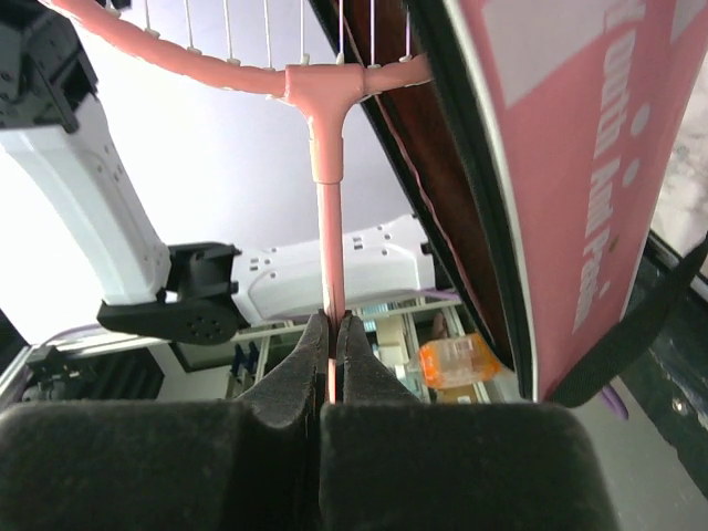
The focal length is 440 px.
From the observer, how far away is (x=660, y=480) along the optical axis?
1.158ft

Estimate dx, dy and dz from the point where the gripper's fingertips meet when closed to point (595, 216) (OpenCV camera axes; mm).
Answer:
(98, -39, 17)

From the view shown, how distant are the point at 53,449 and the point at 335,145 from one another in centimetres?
10.3

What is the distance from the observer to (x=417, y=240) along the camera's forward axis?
412 millimetres

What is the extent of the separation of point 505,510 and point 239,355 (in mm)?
2896

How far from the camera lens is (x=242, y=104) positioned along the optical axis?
2.050ft

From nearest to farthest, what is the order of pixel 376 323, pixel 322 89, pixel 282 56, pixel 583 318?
1. pixel 322 89
2. pixel 583 318
3. pixel 282 56
4. pixel 376 323

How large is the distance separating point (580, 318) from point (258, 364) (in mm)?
2591

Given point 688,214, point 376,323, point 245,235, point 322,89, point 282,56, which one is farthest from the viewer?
point 376,323

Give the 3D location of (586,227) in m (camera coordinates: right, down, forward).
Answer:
(0.088, -0.016, 0.166)

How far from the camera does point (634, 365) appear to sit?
14.19 inches

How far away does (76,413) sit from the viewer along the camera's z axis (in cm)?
3.4

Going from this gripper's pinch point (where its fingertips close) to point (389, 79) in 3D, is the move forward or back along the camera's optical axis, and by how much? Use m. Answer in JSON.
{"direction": "back", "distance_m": 0.031}

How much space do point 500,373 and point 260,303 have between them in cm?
59.9

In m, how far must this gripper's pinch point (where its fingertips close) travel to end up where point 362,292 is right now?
0.28

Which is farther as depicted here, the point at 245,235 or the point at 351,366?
the point at 245,235

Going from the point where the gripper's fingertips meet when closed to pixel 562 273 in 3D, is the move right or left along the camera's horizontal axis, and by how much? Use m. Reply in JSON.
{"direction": "right", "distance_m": 0.087}

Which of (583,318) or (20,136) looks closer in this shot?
(583,318)

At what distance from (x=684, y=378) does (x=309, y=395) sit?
327mm

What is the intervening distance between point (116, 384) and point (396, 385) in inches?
122.60

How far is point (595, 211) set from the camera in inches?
6.47

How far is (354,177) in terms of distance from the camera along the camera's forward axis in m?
0.71

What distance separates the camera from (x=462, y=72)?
4.14 inches

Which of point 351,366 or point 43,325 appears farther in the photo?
point 43,325

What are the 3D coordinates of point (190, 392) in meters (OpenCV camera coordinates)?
(-1.113, 0.833, 2.895)

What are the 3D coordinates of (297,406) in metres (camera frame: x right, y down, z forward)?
(-0.010, 0.024, 0.075)

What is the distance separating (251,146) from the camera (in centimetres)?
66.5
